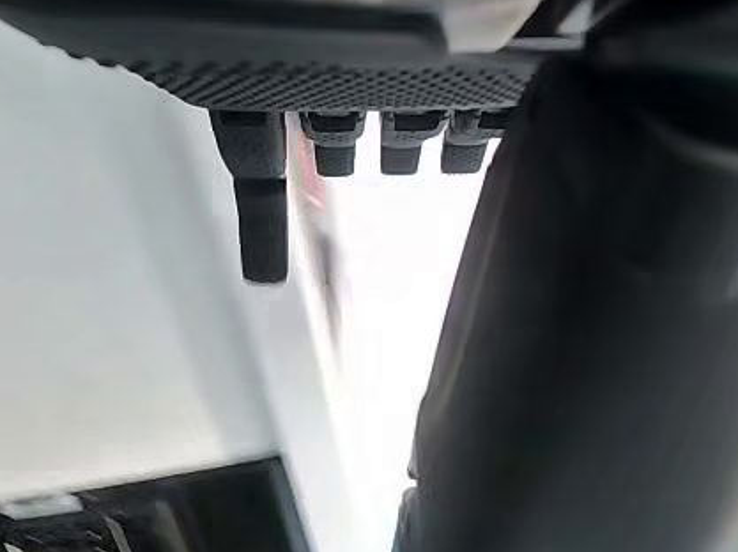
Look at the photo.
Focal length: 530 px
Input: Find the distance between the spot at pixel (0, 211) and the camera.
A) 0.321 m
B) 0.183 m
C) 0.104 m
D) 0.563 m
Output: A
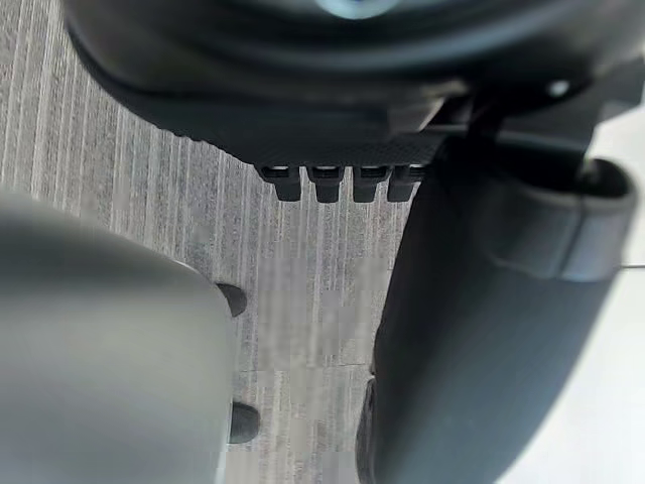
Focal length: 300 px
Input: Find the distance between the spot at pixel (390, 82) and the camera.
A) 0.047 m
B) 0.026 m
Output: A
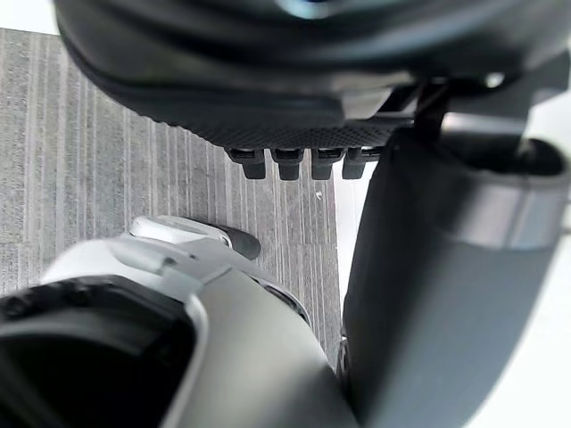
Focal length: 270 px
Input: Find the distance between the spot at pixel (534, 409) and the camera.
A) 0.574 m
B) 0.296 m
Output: B
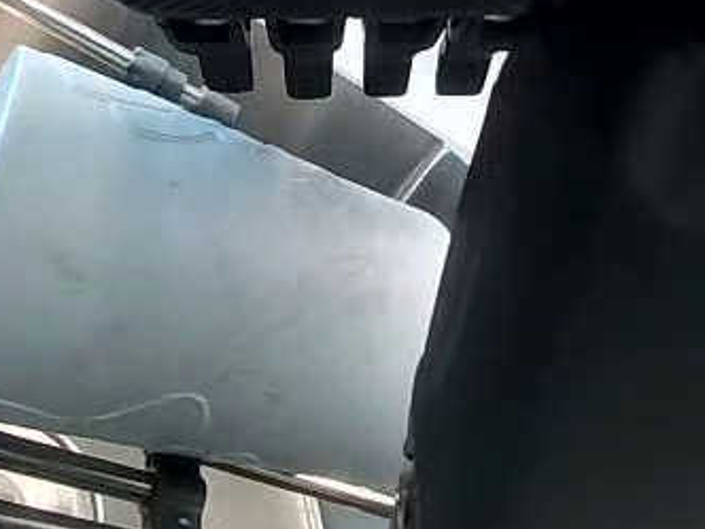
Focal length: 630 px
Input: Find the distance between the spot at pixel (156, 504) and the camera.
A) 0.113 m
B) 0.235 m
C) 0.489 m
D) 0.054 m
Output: A
